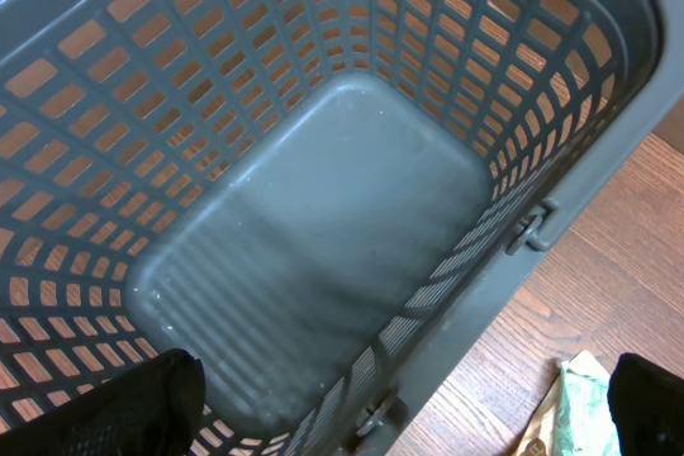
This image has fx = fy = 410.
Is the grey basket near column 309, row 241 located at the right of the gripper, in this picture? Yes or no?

no

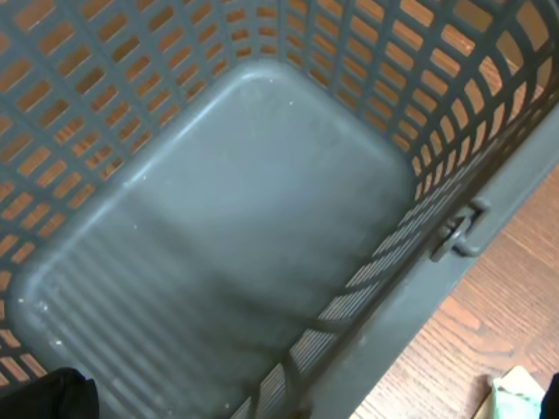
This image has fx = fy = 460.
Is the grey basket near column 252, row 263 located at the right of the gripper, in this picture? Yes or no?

no

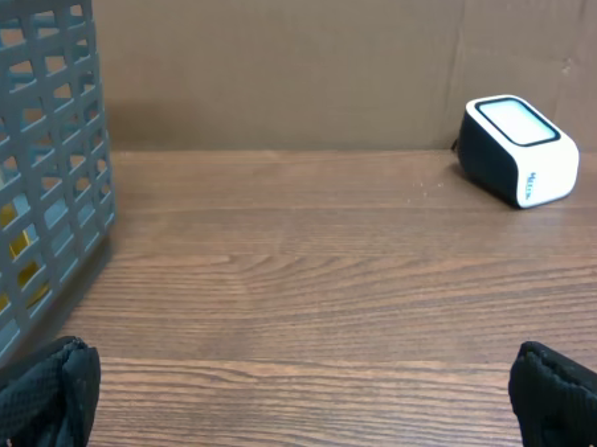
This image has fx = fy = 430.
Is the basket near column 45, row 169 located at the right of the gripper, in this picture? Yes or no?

no

